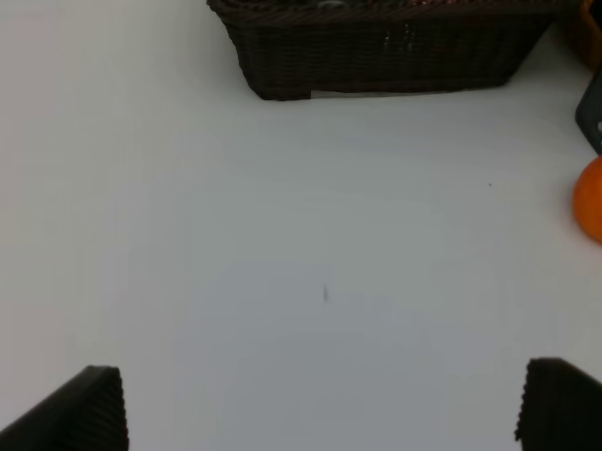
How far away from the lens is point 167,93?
54.1cm

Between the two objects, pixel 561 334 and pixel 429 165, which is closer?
pixel 561 334

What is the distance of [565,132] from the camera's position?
20.98 inches

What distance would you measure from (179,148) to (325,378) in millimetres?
229

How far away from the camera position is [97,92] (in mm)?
538

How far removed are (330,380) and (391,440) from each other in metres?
0.05

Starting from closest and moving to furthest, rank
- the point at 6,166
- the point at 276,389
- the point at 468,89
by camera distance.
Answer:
1. the point at 276,389
2. the point at 6,166
3. the point at 468,89

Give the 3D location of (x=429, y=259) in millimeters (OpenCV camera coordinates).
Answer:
(95, 25, 450)

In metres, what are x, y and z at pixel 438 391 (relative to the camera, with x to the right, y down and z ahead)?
(0.088, 0.106, 0.390)

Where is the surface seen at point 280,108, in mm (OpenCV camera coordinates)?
(-18, -103, 537)

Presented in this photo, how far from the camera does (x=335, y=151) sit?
510 millimetres

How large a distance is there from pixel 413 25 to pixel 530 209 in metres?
0.17

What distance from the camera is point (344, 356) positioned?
401 millimetres

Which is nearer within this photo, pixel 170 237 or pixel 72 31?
pixel 170 237

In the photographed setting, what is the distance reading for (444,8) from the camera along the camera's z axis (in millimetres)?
464

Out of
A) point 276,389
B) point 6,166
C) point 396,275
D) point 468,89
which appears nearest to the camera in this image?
point 276,389

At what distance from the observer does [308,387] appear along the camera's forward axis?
388mm

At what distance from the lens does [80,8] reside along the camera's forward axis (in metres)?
0.60

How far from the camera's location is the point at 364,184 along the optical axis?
1.607ft

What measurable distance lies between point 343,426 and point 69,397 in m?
0.29

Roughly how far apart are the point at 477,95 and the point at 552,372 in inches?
19.04

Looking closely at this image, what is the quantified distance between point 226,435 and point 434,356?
0.473ft

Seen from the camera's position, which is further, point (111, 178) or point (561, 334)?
point (111, 178)
